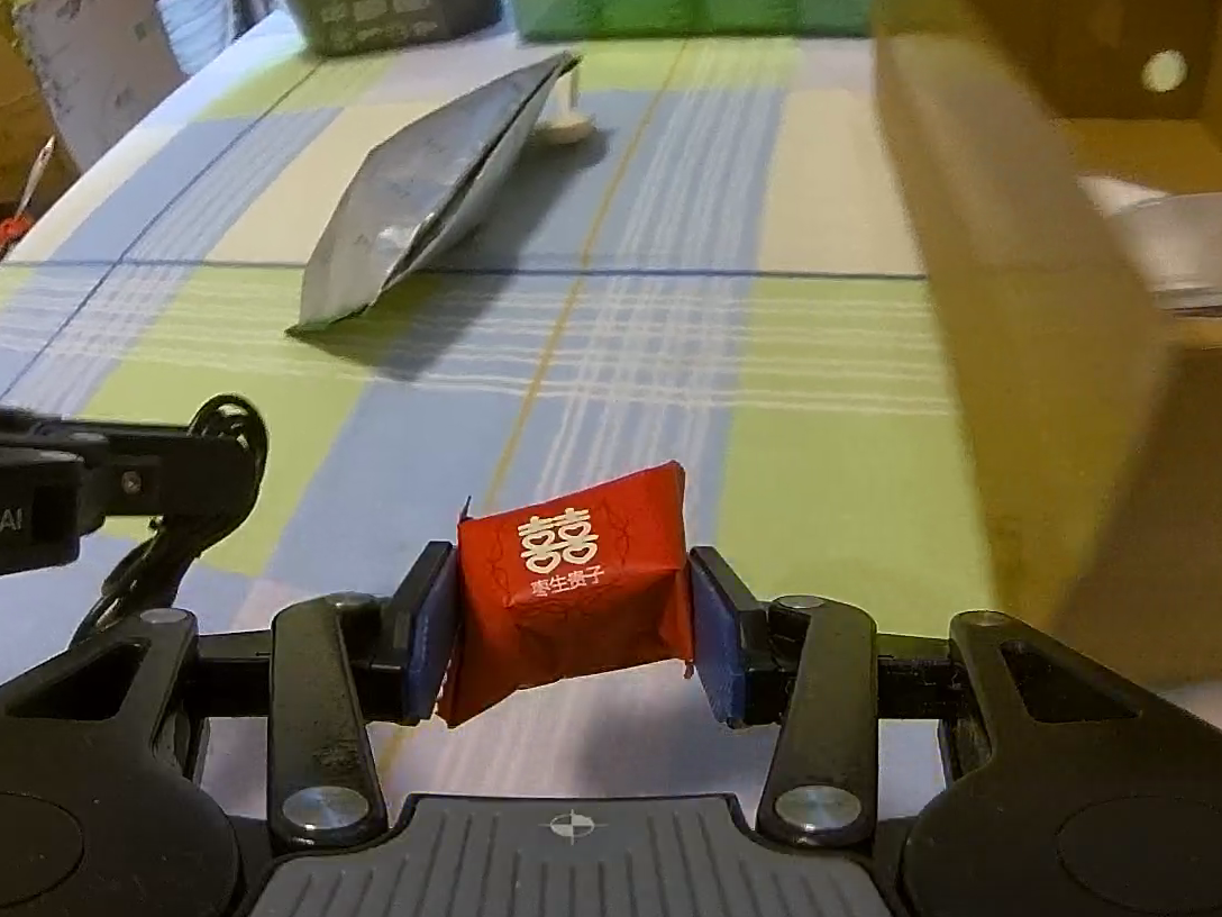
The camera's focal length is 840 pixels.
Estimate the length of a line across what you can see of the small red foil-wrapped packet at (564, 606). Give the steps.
True size: about 3.0 cm
Opposite edges: (536, 504), (584, 675)
Apparent size = sqrt((584 - 536)^2 + (675 - 504)^2) = 178 px
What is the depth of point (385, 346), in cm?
35.0
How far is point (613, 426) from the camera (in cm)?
29.5
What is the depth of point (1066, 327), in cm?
15.4
